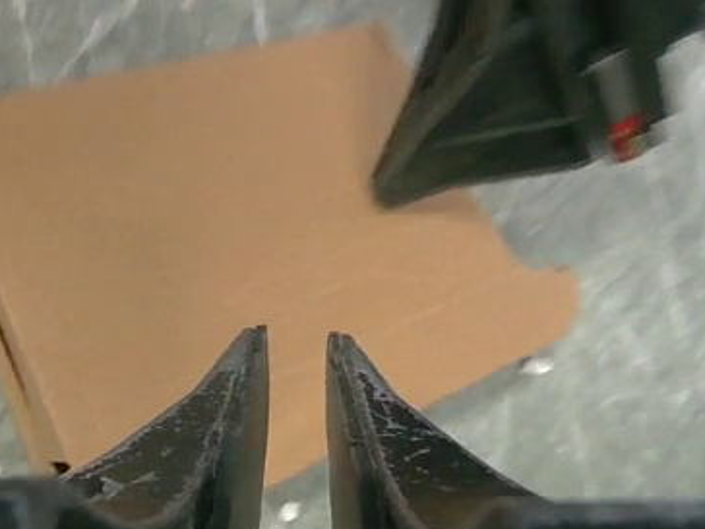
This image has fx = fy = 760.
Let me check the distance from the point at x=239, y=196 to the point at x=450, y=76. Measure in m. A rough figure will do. about 0.09 metres
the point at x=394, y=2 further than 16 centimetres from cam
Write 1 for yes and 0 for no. 1
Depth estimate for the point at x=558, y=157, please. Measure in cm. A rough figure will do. about 27 centimetres
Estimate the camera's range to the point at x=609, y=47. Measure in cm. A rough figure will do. about 23 centimetres
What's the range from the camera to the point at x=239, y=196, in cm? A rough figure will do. about 29 centimetres
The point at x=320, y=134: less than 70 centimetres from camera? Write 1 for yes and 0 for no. 1
